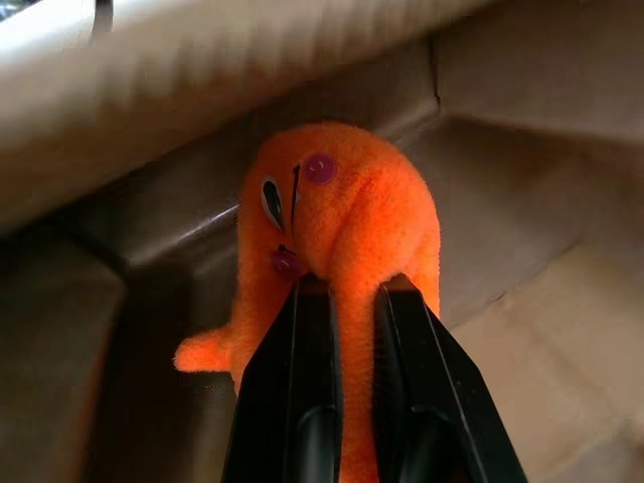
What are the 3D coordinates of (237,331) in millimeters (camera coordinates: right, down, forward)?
(-24, 27, 121)

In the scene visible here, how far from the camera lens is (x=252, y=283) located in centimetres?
11.7

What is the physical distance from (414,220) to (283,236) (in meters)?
0.03

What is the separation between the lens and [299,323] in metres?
0.07

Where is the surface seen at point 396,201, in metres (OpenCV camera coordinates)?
(0.018, -0.009, 0.088)

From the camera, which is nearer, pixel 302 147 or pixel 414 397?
pixel 414 397

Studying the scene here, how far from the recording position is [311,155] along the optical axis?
9.7cm

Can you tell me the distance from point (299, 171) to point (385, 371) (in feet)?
0.16

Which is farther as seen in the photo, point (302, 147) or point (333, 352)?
point (302, 147)

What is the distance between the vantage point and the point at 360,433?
76 millimetres

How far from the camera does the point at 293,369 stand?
0.07 metres

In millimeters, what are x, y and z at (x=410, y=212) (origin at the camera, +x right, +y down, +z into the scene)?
(21, -6, 89)

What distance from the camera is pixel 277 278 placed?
10.9 cm

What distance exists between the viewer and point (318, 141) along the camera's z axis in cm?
10.1

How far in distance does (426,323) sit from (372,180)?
0.03 m

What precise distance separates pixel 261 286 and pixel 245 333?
16 millimetres

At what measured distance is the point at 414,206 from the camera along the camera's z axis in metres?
0.09

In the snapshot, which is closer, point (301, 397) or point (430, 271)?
point (301, 397)

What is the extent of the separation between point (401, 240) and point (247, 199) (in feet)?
0.17

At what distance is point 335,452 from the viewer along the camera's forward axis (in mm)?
61
